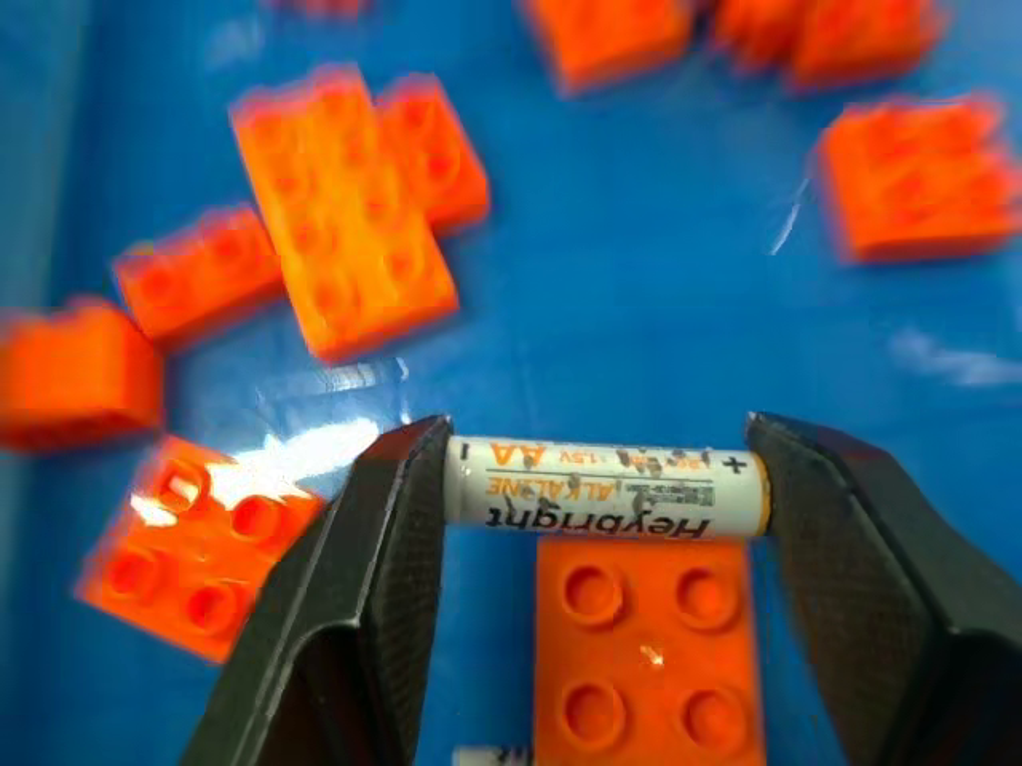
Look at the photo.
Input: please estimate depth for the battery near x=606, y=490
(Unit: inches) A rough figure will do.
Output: 4
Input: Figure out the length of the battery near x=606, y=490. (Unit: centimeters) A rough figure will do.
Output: 5
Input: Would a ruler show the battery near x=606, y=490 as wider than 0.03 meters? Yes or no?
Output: No
